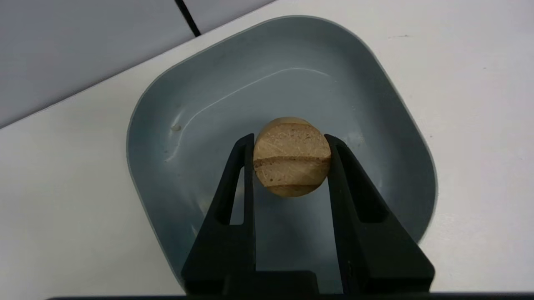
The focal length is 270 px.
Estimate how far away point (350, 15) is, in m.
0.171
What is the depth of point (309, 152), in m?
0.106
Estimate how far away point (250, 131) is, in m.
0.156
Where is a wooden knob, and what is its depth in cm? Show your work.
Position in the image: (292, 156)
Opposite edges: (253, 157), (331, 157)
Apparent span = 331 - 253 = 78 px
True span ≈ 3.1 cm
Distance = focal length · true span / apparent span = 270 · 3.1 / 78 = 10.7 cm
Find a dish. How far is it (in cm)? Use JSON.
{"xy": [167, 125], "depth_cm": 15.3}
